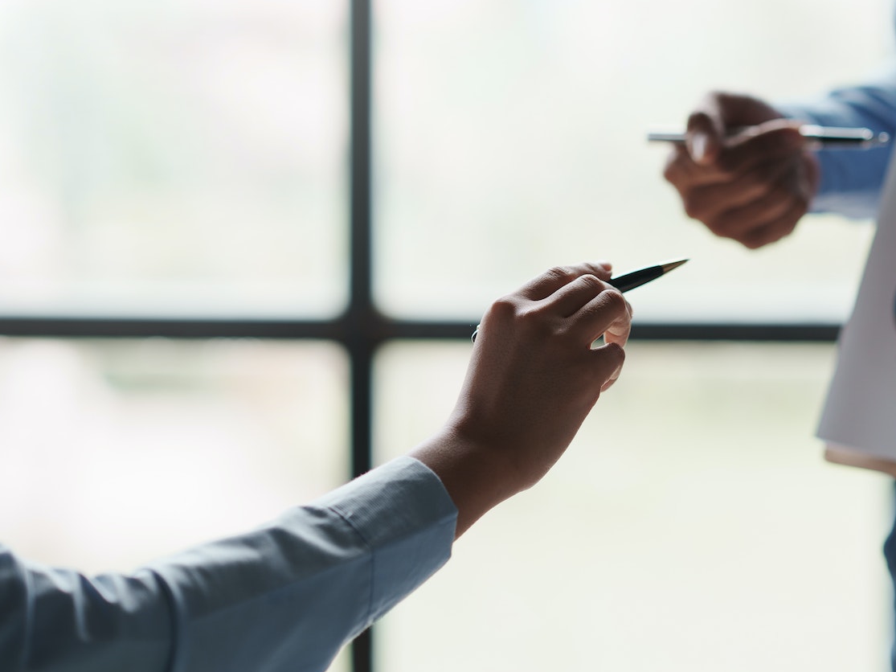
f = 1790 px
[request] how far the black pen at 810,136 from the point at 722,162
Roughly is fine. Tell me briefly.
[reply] It's about 2 inches.
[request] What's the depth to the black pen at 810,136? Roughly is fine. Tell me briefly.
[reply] It's roughly 41 inches from the lens.
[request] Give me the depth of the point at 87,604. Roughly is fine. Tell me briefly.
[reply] The depth is 28 inches.
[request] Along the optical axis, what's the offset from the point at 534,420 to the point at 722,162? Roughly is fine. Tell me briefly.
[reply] 10 inches behind.
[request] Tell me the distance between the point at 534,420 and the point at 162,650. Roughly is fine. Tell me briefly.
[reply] approx 7 inches
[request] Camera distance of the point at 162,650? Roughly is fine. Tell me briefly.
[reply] Its depth is about 29 inches.
